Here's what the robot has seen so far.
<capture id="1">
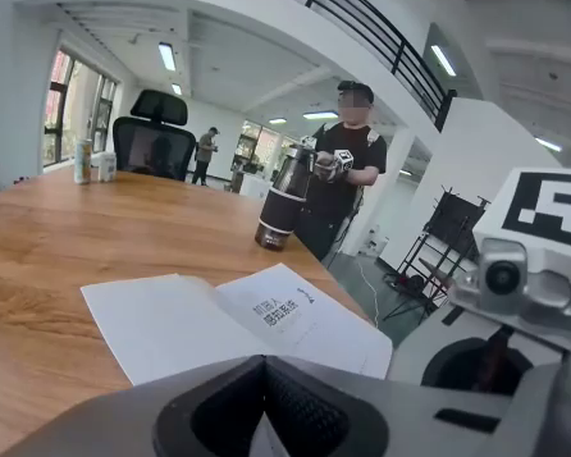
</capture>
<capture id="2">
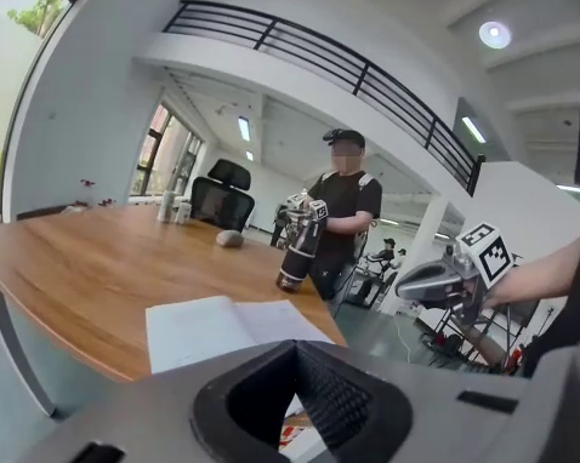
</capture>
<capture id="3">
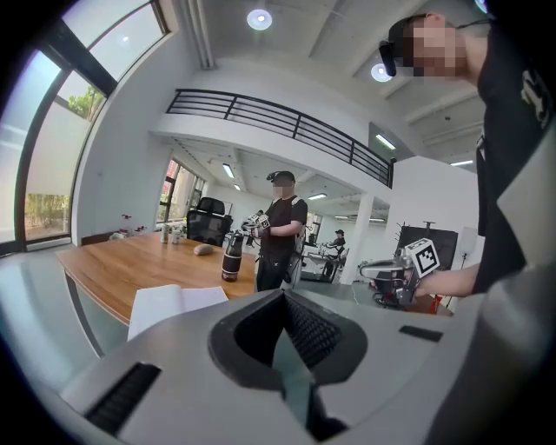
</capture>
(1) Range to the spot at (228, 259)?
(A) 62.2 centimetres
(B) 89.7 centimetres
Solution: (A)
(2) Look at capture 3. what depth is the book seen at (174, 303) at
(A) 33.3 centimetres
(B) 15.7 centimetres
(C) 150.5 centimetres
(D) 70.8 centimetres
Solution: (A)
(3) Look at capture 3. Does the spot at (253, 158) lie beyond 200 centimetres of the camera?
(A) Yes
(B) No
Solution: (A)
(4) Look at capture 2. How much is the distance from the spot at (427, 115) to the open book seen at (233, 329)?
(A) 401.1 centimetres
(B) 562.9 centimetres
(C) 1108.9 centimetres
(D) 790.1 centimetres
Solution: (A)
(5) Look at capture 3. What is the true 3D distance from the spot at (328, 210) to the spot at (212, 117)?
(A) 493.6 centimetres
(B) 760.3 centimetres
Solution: (A)
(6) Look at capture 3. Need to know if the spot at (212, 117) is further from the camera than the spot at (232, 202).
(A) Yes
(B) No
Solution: (B)
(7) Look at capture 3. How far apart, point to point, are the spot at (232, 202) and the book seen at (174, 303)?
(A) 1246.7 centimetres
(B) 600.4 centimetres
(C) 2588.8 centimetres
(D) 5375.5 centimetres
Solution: (B)
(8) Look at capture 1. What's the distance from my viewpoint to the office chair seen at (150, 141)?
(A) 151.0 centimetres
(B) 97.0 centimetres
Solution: (B)
